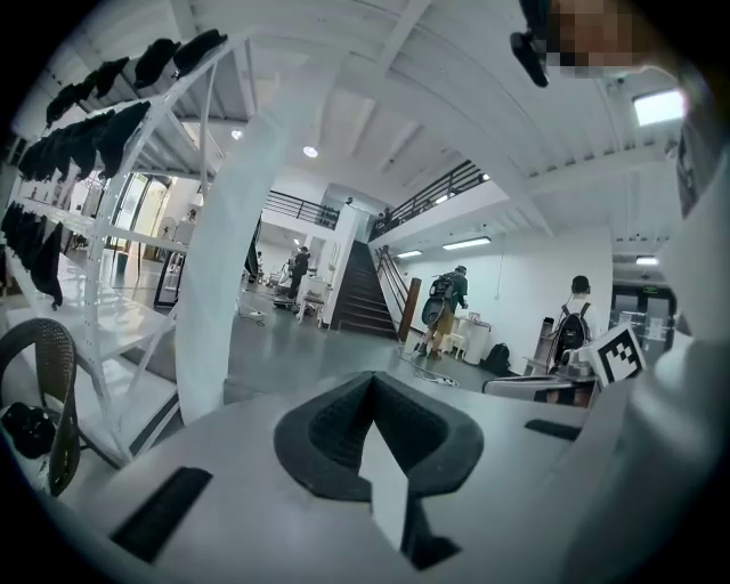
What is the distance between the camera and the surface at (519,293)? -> 243.4 centimetres.
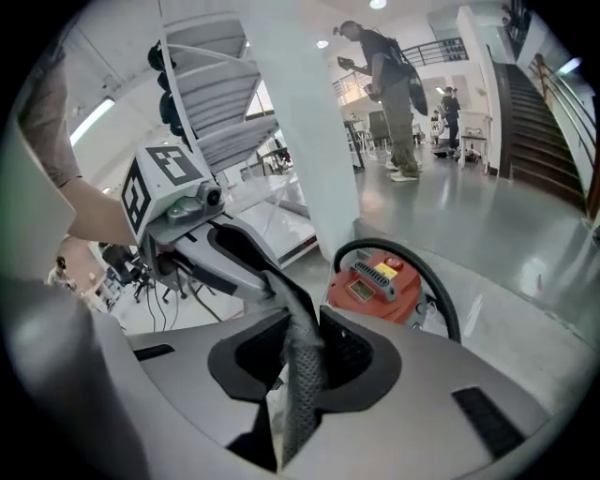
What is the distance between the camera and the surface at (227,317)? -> 91.8 centimetres.
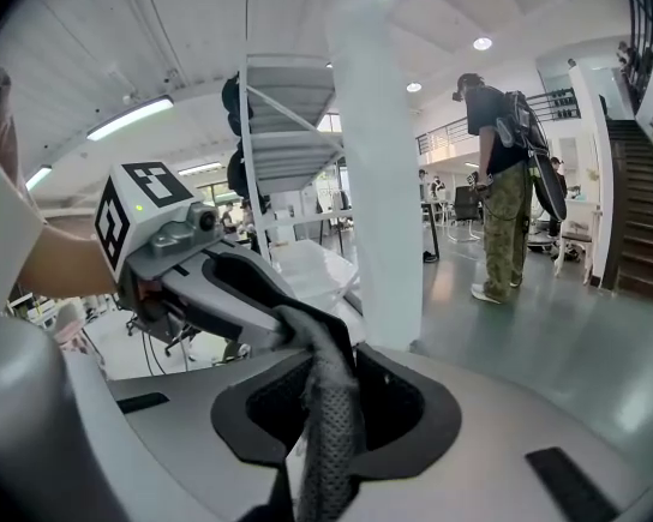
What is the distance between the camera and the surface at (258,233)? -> 76.8 centimetres.
